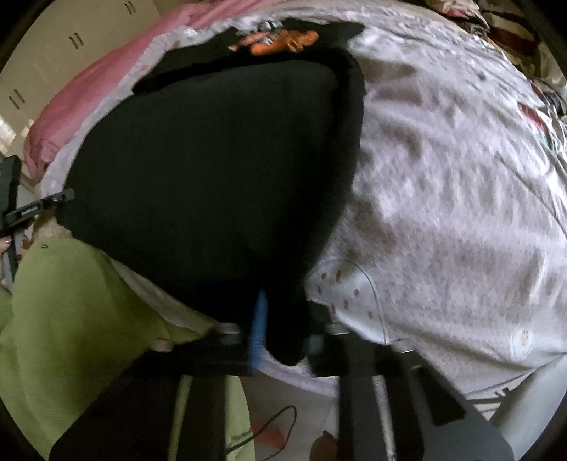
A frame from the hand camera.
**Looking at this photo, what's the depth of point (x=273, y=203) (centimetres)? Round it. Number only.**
12

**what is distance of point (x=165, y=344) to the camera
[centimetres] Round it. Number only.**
7

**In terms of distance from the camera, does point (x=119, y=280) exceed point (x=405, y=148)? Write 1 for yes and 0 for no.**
1

